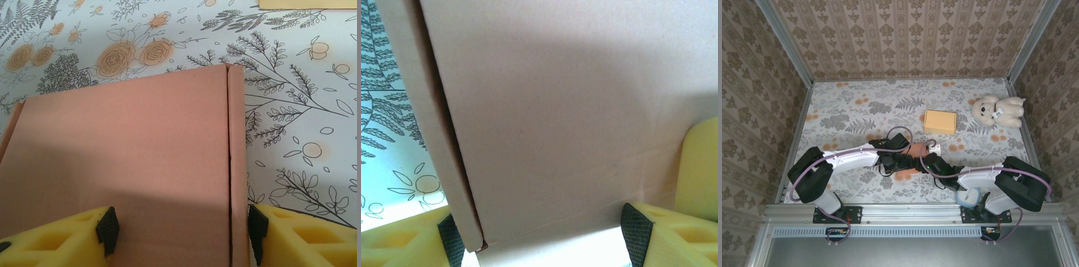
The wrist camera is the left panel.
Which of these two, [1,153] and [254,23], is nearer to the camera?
[1,153]

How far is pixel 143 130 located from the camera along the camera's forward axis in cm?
10.7

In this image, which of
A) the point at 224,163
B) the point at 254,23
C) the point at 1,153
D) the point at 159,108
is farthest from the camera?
the point at 254,23

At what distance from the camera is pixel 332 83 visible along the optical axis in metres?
0.126

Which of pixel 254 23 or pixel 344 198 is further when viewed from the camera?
pixel 254 23

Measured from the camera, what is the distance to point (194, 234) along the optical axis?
83 mm

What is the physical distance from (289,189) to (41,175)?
13.3 cm

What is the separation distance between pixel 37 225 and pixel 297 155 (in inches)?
5.51

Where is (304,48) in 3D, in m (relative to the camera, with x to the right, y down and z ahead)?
(0.081, -0.055, 0.141)

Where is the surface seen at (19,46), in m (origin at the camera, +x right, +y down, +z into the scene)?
(-0.202, -0.109, 0.270)

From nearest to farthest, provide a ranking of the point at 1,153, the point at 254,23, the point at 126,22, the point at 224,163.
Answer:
the point at 224,163, the point at 1,153, the point at 254,23, the point at 126,22

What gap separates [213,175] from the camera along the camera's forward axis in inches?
3.51

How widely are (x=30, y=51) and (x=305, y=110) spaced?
29.5 cm

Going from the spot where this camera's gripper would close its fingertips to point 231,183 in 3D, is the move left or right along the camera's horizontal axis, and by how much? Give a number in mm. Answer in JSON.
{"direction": "right", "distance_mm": 19}

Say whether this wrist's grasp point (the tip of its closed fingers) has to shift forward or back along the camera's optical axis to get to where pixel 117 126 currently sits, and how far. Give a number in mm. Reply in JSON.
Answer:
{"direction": "forward", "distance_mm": 20}

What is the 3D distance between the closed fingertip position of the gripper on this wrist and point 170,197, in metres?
0.010

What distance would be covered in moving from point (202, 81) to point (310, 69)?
7.6 centimetres

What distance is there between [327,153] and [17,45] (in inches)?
13.72

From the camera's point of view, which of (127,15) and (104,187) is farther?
(127,15)

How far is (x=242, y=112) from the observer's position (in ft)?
0.319

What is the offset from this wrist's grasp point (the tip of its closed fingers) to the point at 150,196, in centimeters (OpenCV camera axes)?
(-1.4, -0.8, 0.1)

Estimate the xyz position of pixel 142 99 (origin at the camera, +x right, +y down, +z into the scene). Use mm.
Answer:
(-20, -18, 115)

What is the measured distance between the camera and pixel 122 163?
0.104 meters

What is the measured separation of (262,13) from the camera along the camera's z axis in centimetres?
16.3

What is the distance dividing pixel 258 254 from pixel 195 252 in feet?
0.083

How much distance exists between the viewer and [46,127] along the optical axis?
0.129 meters

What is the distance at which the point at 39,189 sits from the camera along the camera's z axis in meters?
0.114
